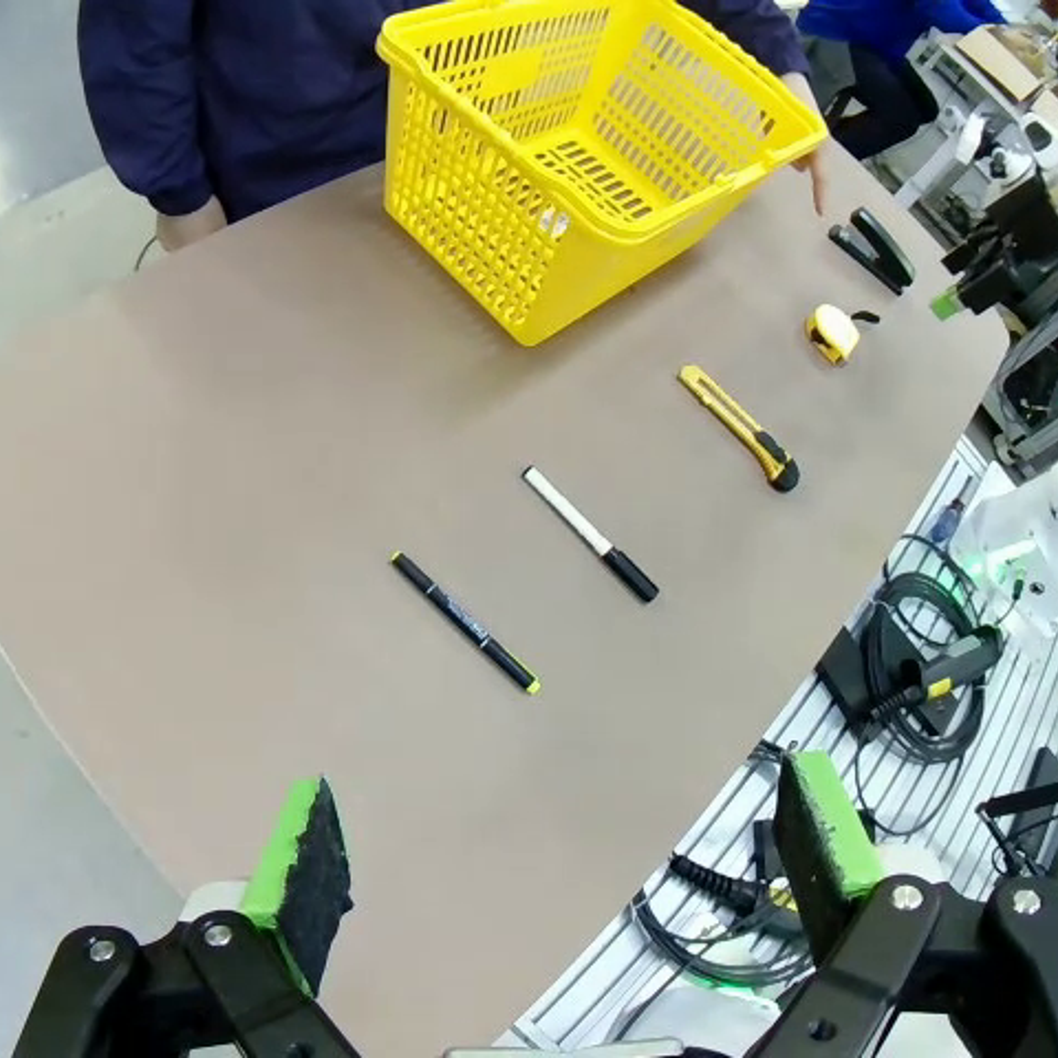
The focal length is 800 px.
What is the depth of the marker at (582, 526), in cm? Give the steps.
Real size: about 13.7 cm
Edge pixels: (526, 470), (654, 597)
Size in the image = sqrt((654 - 526)^2 + (597 - 470)^2) = 180 px
Distance from the camera = focal length * real size / size in the image = 800 * 13.7 / 180 = 60.9 cm
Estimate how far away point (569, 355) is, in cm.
66.6
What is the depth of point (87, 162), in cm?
165.8
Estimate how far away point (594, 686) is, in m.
0.558
